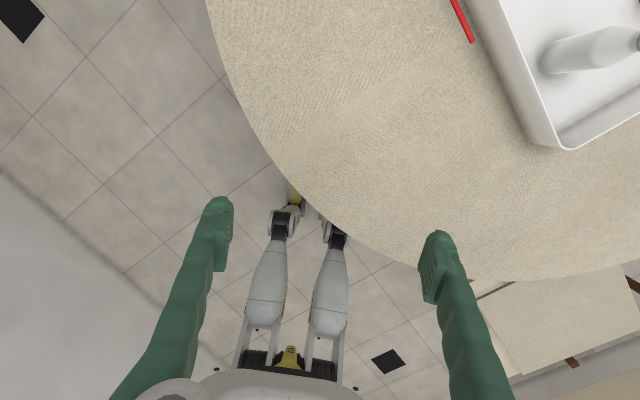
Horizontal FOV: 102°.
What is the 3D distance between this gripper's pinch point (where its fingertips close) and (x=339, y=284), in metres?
0.631

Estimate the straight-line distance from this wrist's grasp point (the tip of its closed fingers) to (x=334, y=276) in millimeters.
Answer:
638

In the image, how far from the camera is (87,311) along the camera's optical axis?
140.6cm

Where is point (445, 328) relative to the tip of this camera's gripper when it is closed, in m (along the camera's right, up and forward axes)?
(0.050, -0.034, -0.059)

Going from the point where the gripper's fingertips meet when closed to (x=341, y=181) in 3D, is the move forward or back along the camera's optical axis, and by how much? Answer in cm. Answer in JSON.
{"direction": "forward", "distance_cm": 44.9}

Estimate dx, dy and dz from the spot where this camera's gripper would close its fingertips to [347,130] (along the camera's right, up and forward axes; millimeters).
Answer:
(56, 178, 407)

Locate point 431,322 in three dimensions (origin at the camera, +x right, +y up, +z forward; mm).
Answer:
(737, -809, 1725)

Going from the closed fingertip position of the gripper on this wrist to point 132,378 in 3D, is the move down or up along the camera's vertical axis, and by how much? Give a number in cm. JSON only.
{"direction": "down", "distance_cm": 2.1}

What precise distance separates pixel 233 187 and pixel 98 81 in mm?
800

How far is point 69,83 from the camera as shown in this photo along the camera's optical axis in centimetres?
127.2

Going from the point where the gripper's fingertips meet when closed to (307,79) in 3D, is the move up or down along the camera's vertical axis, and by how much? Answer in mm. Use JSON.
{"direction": "up", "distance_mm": 276}

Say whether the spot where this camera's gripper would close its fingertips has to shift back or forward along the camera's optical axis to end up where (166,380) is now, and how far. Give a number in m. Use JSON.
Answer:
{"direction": "back", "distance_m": 0.112}

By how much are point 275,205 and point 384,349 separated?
128.2 cm

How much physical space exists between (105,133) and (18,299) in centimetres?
86.8

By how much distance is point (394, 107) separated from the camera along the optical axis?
22.14 inches

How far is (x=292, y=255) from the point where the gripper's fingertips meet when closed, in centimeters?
144.6

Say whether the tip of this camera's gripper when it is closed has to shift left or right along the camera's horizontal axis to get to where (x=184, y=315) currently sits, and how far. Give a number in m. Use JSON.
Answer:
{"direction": "left", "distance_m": 0.049}

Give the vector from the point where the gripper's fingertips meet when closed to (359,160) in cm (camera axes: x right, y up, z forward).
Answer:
(8.6, 11.4, 43.0)

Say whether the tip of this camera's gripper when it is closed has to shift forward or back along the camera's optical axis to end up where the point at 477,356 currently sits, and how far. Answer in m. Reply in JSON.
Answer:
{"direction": "back", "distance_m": 0.088}

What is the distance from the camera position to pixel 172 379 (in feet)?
0.208
